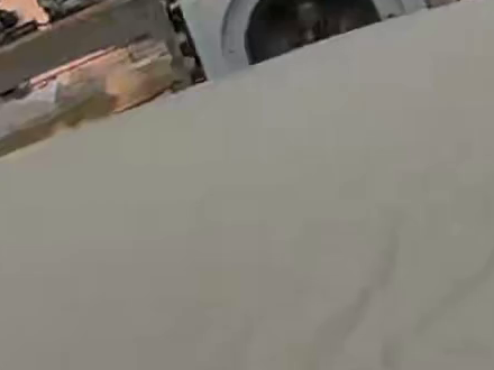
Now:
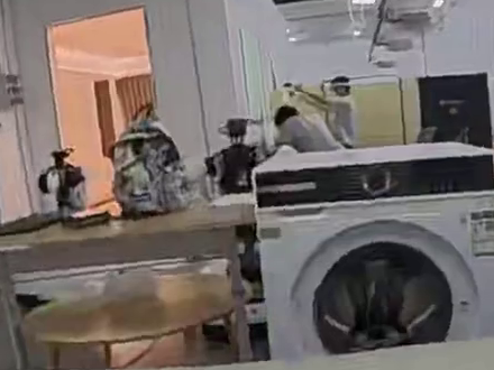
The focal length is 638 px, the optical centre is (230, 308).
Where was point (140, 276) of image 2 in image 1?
[86, 77]
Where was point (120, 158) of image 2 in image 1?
out of view
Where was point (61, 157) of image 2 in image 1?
out of view
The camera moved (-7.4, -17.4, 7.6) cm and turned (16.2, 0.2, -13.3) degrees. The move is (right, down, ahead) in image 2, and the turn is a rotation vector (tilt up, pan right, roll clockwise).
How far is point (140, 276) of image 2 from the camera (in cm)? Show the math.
Same point in image 1: (86, 77)
Lens distortion: too large to triangulate
Depth ~ 240.8 cm
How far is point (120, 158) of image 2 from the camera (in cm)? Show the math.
Same point in image 1: out of view, so can't triangulate
Depth ~ 185.6 cm
